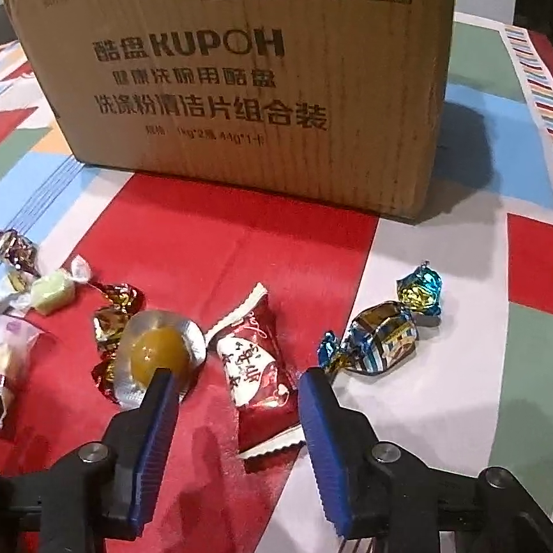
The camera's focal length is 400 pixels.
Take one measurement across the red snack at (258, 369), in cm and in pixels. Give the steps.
Actual span ≈ 2.1 cm
Opposite edges: (227, 379), (283, 363)
Span in pixels = √((283 − 227)² + (379 − 363)²) = 58 px
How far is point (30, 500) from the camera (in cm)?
6.4
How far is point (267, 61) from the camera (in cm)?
14.5
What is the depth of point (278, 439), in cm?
12.5
